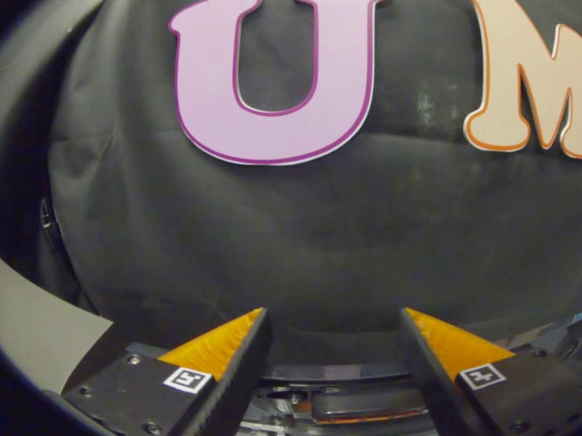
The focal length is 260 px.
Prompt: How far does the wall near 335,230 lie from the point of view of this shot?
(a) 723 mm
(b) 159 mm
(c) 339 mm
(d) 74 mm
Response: c

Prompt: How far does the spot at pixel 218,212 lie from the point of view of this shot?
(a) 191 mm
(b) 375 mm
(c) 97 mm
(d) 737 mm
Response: b

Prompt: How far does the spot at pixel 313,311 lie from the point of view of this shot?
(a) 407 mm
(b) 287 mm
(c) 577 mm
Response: a

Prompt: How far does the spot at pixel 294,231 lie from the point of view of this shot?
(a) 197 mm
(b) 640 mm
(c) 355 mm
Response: c

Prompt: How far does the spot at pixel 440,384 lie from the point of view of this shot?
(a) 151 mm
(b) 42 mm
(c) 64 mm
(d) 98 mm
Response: c

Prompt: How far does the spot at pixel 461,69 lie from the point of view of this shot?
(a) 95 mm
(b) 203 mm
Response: b

